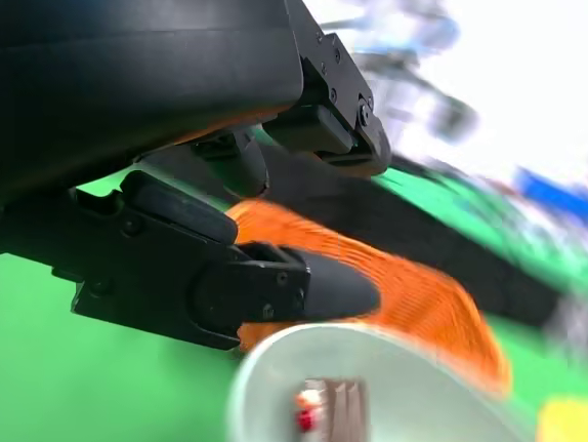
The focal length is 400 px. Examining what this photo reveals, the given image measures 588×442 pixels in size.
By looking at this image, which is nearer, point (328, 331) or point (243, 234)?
point (328, 331)

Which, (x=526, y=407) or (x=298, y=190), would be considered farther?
(x=298, y=190)

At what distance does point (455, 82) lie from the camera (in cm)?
99.0

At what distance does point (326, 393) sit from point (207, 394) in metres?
0.105

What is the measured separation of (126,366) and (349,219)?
0.767m

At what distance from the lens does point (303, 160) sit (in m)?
1.009

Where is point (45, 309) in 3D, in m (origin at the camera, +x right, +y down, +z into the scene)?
(-0.205, 0.073, 0.338)

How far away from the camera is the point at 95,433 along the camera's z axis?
10.33 inches

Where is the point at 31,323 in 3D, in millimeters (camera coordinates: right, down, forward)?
(-205, 80, 320)

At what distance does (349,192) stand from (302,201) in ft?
0.403

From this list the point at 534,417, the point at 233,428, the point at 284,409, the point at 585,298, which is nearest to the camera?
the point at 233,428

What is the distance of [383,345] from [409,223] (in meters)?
0.738

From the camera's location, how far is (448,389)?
0.299 meters

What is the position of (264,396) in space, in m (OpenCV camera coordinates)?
(-0.018, 0.110, 0.253)

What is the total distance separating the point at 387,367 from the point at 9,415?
25.2 cm

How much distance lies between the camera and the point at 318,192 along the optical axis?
40.19 inches

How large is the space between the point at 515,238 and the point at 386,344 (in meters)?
0.892

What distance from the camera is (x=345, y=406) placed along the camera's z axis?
273mm

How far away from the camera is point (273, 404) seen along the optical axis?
0.861ft

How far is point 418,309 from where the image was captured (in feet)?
1.620

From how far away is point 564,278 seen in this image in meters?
0.970

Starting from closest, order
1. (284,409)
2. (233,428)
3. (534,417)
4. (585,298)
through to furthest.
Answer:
(233,428) → (284,409) → (534,417) → (585,298)

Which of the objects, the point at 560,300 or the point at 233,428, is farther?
the point at 560,300
